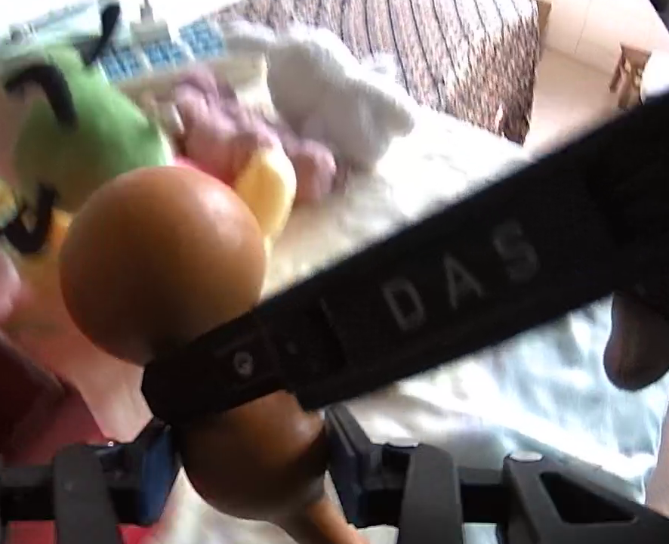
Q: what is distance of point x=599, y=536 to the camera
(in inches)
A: 2.6
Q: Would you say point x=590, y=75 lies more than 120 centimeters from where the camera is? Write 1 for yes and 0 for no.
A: 1
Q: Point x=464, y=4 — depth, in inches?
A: 40.8
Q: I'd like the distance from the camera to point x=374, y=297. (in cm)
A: 7.0
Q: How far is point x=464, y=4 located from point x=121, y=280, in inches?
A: 43.8
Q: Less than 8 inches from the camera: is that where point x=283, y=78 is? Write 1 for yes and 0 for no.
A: 0
